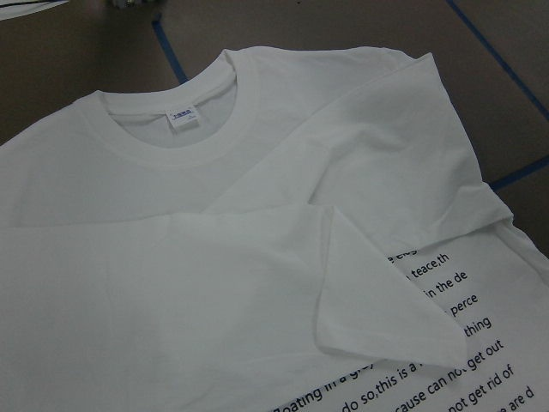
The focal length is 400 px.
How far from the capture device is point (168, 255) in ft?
1.155

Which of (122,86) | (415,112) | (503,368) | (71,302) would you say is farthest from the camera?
(415,112)

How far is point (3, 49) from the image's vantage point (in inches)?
16.75

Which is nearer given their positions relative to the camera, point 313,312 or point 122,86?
point 313,312

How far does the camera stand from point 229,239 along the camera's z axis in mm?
358

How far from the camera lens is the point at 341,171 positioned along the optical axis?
1.372ft

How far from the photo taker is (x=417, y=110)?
467 mm

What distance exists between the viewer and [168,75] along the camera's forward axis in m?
0.442

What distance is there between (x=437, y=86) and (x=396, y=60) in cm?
6.5

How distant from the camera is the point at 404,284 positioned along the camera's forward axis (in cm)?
37.2

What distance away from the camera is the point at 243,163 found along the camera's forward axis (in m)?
0.408

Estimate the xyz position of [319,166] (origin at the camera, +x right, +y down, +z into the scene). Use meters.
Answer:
(0.046, -0.043, 0.415)

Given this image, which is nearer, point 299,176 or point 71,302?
point 71,302

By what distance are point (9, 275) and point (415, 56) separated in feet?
1.654

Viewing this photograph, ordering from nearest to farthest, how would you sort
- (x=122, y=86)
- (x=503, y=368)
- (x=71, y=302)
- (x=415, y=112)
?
(x=71, y=302) < (x=503, y=368) < (x=122, y=86) < (x=415, y=112)

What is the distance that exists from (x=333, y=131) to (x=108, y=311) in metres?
0.284

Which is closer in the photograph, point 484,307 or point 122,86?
point 484,307

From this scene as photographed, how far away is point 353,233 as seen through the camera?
15.09 inches

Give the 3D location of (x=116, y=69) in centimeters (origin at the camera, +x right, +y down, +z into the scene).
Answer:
(-17.3, -15.2, 43.5)

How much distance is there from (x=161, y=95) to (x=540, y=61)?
1.633 feet

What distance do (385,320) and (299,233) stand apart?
10.9 centimetres

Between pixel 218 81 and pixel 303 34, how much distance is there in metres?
0.132

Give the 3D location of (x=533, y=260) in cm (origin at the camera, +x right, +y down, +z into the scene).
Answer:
(25.8, 5.2, 39.6)
